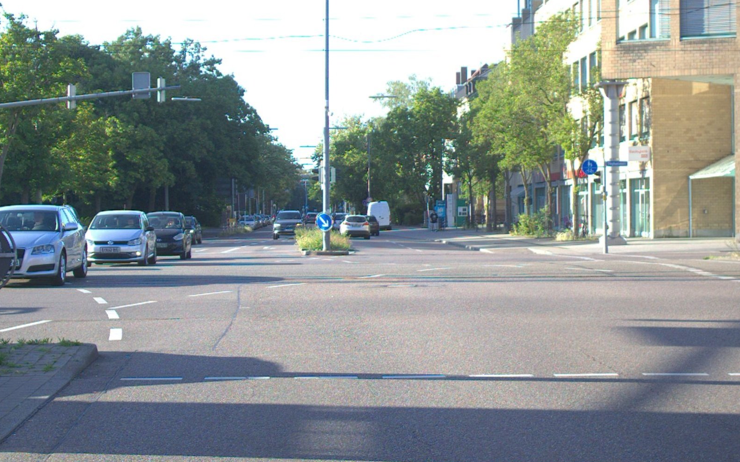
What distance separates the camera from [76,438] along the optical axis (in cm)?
980

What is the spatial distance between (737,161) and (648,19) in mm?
9746

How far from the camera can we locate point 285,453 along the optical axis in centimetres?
926

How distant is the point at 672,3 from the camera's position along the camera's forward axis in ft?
215

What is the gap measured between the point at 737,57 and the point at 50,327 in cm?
5056

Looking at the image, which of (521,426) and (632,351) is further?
(632,351)

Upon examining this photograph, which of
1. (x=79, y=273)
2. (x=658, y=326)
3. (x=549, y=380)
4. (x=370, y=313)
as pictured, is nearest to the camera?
(x=549, y=380)

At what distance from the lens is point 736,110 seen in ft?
249

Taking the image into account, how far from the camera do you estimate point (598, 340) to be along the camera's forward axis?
15795 mm

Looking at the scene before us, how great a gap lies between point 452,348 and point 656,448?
225 inches

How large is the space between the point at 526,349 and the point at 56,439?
236 inches

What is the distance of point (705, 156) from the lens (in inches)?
2987

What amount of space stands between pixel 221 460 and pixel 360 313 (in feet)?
35.2

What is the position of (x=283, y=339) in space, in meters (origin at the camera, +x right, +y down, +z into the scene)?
(-0.88, 1.09, 16.17)

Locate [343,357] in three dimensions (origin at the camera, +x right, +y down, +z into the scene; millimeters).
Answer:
(-242, 1147, 14554)

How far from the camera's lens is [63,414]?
35.7ft

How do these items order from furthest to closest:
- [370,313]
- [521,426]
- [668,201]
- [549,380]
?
[668,201] > [370,313] > [549,380] > [521,426]

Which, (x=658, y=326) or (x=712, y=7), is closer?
(x=658, y=326)

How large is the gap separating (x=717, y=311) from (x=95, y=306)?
26.9 ft

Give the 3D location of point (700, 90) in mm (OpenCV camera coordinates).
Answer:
(15673, -6640, 75784)

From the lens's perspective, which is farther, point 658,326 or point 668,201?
point 668,201

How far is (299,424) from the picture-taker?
10.4 metres

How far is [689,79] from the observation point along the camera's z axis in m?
75.8
